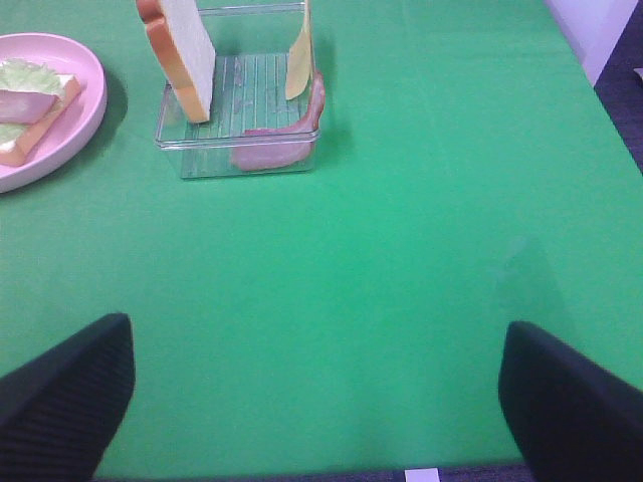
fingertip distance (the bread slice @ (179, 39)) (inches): 15
